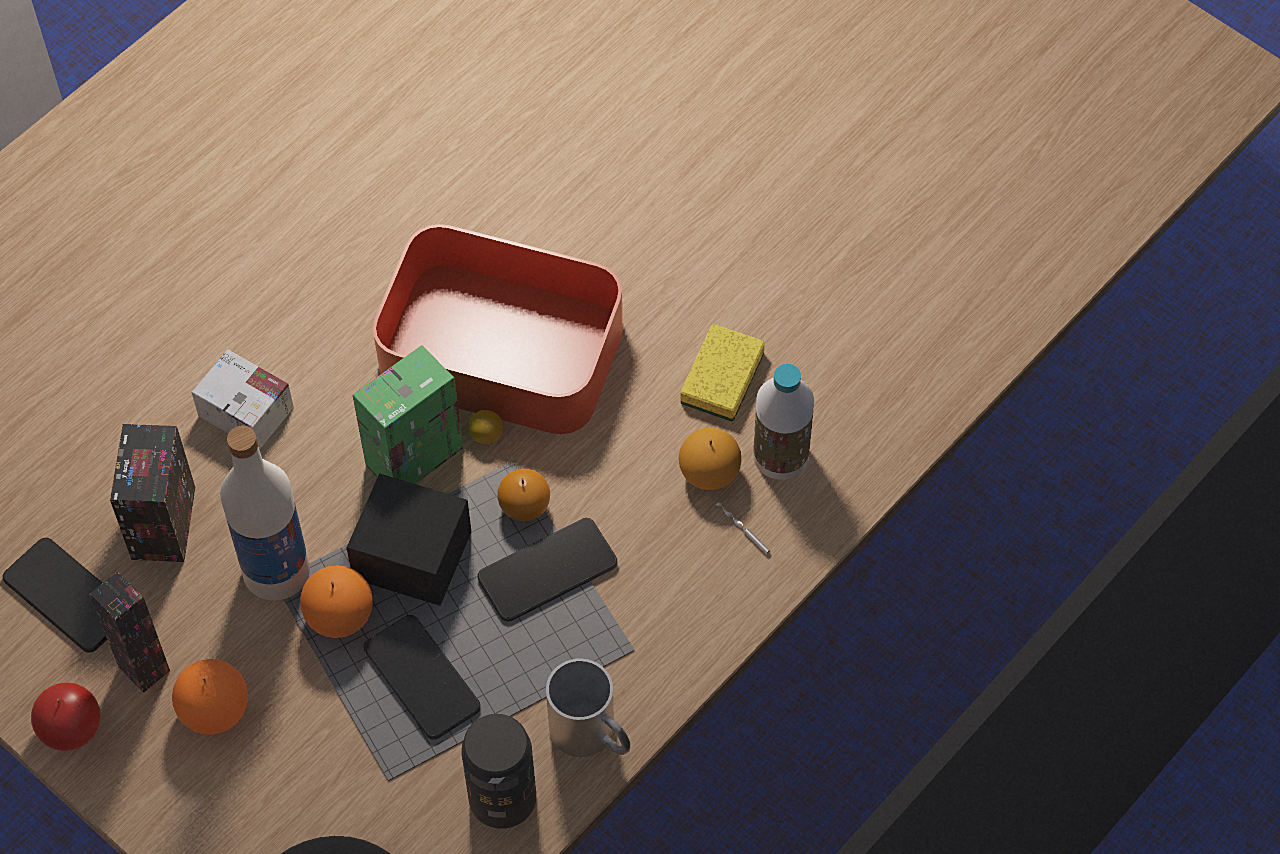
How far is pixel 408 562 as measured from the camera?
300.4 cm

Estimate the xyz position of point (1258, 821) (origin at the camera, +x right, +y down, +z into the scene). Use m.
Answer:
(0.846, 0.540, 3.726)

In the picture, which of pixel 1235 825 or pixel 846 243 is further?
pixel 1235 825

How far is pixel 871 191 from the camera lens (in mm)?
3348

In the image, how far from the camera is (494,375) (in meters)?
3.214

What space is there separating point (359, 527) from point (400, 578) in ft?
0.240

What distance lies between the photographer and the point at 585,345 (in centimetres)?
323.4

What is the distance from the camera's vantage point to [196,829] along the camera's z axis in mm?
2933

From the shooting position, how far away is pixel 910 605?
12.774 ft

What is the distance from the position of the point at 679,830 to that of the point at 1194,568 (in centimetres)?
102.8

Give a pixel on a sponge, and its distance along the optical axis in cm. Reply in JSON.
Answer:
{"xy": [722, 372], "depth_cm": 318.7}

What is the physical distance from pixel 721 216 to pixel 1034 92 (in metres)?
0.438

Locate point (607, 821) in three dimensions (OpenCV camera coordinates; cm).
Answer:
(-4.5, 54.0, 373.1)

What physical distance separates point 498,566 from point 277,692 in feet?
0.933

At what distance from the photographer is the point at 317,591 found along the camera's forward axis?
117.85 inches

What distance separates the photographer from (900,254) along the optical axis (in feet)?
10.829

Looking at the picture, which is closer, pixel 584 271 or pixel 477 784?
pixel 477 784

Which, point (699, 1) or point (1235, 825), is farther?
point (1235, 825)

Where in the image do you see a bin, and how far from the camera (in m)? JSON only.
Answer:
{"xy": [505, 324], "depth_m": 3.250}
